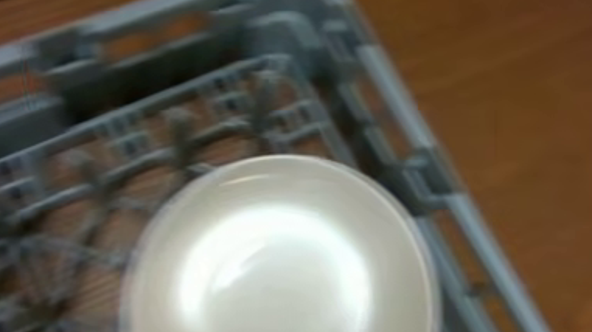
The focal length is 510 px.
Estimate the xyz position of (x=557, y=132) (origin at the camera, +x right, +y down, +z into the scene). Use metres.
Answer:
(0.217, -0.028, 0.411)

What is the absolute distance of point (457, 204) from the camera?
0.855 ft

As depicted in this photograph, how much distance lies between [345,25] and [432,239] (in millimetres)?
135

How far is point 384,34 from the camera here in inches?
16.14

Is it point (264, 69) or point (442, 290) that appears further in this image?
point (264, 69)

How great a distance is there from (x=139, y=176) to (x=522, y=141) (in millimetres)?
295

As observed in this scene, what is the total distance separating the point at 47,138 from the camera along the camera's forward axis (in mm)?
311

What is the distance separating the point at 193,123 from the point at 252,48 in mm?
64

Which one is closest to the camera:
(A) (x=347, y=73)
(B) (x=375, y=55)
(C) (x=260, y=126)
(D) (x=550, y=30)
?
(B) (x=375, y=55)

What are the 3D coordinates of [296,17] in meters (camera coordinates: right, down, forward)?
(0.000, -0.093, 0.320)

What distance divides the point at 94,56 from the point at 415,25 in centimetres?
25.9

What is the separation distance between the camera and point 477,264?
269 millimetres

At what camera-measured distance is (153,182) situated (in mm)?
330

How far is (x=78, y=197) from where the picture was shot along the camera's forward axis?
31.4cm

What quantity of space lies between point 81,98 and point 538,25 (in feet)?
1.25

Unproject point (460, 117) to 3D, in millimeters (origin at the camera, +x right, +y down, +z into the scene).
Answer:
(131, -39, 398)

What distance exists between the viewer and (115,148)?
327 mm

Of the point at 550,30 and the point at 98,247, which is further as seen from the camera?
the point at 550,30

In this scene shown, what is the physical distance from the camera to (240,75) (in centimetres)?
35.5

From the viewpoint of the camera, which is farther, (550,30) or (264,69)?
(550,30)

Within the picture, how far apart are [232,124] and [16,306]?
17.0 centimetres

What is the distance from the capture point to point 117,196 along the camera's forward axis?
323mm

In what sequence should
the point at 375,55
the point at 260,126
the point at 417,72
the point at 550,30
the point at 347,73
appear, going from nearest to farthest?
the point at 375,55
the point at 347,73
the point at 260,126
the point at 417,72
the point at 550,30
